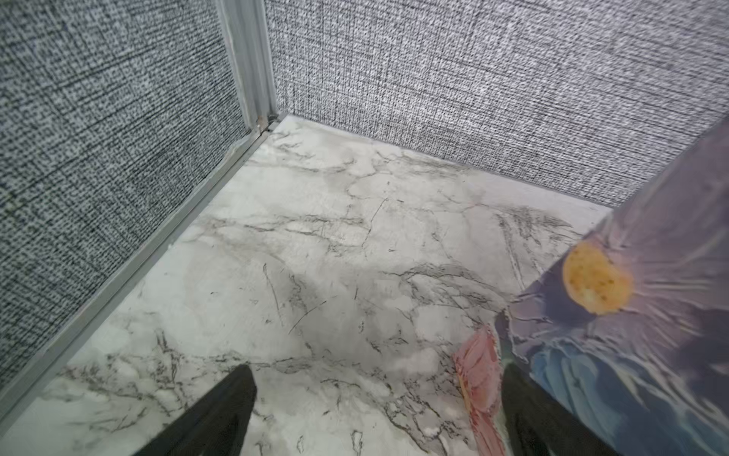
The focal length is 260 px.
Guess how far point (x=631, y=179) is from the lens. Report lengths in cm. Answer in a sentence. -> The estimated depth of point (x=631, y=179) from the camera is 38.3 cm.
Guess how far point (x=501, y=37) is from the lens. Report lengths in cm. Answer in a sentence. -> The estimated depth of point (x=501, y=37) from the camera is 30.1 cm.
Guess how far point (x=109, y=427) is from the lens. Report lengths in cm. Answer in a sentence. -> The estimated depth of point (x=109, y=427) from the camera is 15.4 cm.
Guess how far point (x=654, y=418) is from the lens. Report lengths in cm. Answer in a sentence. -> The estimated depth of point (x=654, y=418) from the camera is 7.5 cm.
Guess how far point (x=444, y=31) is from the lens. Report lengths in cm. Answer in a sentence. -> The estimated depth of point (x=444, y=31) from the camera is 31.0 cm.
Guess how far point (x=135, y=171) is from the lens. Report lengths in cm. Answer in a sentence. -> The estimated depth of point (x=135, y=171) from the camera is 25.5 cm.
